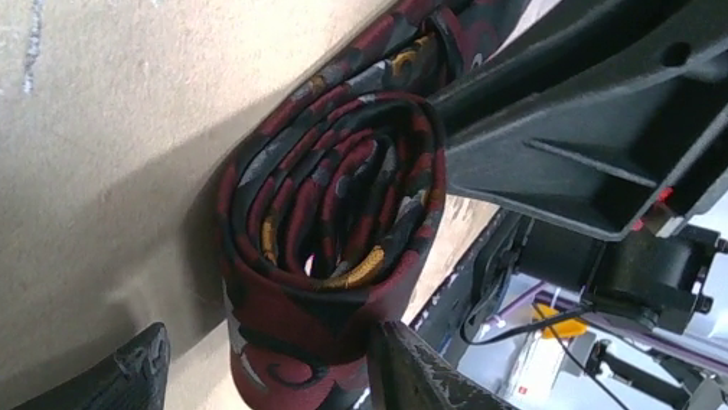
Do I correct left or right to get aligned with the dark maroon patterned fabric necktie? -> Right
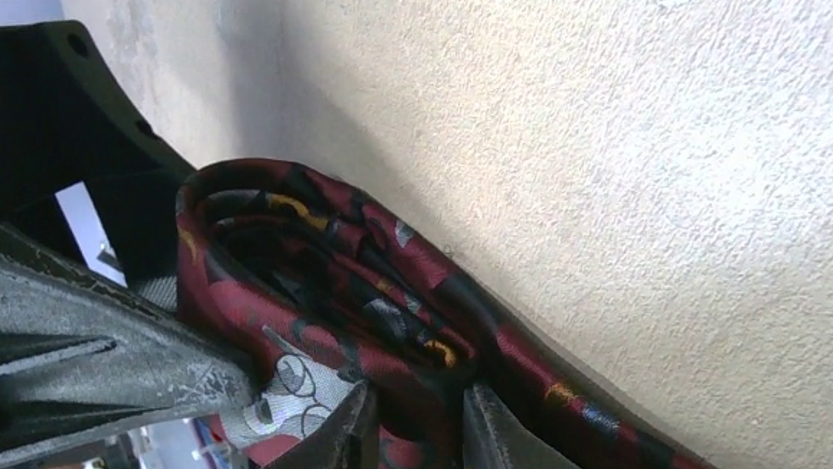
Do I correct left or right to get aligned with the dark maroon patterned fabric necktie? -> Left
